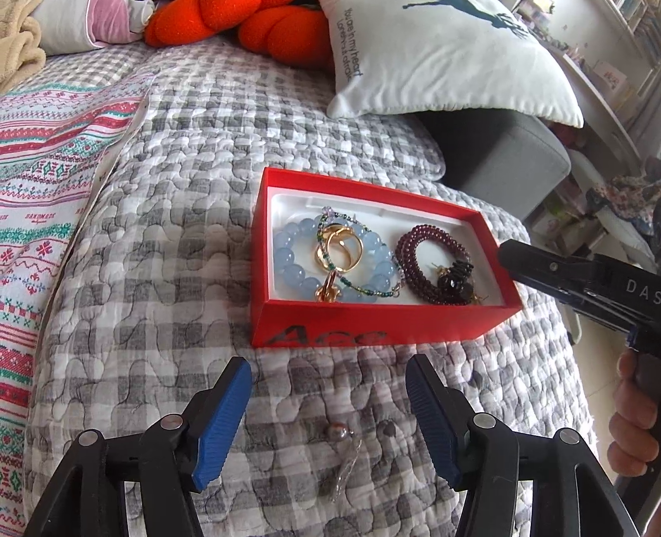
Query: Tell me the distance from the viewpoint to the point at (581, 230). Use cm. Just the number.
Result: 101.0
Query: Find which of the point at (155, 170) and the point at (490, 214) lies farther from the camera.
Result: point at (490, 214)
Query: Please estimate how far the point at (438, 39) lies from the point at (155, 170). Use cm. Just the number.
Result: 38.7
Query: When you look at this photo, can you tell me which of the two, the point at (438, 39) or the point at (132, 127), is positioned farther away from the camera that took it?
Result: point at (438, 39)
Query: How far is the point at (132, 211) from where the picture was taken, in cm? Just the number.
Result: 19.2
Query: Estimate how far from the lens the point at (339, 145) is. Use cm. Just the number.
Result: 36.2
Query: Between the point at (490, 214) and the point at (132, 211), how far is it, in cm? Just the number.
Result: 40.8
